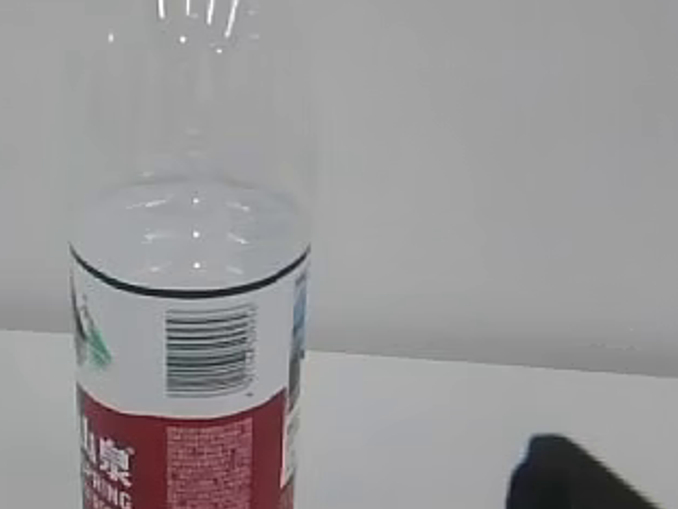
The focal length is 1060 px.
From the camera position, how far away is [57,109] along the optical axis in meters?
0.44

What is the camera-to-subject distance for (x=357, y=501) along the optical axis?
1.239 feet

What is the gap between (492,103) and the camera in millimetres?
435

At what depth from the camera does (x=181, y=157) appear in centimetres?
24.6

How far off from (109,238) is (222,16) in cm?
5.9

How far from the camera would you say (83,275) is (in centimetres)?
25.9

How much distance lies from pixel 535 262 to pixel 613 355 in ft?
0.20

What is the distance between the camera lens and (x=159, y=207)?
9.78 inches

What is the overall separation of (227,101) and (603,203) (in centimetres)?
25.1

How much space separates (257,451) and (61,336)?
206 mm

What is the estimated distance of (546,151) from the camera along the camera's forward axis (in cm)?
44.6

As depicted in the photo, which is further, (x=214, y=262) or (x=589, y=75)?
(x=589, y=75)

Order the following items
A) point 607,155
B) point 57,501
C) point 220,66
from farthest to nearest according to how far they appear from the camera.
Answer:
point 607,155
point 57,501
point 220,66

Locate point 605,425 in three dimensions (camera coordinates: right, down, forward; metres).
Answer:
(0.103, 0.067, 0.430)

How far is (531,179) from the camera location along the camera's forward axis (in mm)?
452

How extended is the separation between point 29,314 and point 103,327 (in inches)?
9.46

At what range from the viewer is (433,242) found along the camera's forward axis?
18.33 inches

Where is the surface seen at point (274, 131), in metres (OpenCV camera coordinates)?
(-0.026, -0.051, 0.438)

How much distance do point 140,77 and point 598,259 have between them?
28.3cm

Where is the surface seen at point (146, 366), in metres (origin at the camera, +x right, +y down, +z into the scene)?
(-0.047, 0.028, 0.259)

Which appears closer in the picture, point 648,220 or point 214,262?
point 214,262

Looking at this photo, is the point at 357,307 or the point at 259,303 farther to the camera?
the point at 357,307

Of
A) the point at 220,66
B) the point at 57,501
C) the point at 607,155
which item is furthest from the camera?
the point at 607,155
